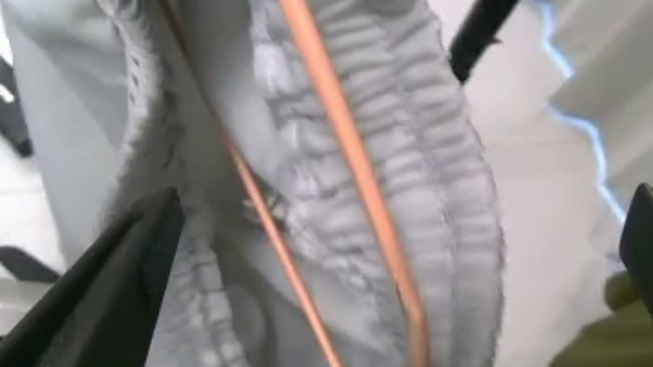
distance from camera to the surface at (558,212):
1.37 m
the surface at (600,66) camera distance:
1.36 m
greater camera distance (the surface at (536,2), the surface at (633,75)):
the surface at (536,2)
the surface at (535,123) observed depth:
1.48 m
